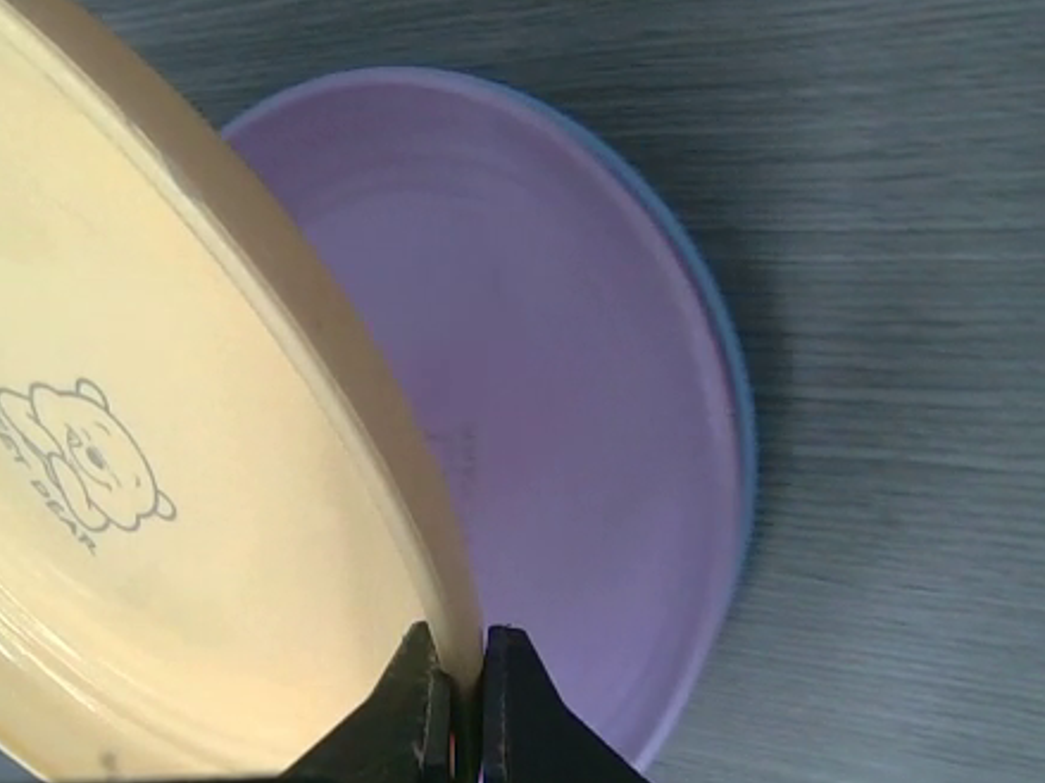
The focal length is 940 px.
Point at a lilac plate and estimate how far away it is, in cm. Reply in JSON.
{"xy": [543, 310], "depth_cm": 22.2}
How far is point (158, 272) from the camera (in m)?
0.131
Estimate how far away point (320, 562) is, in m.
0.154
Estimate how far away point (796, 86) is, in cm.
20.6
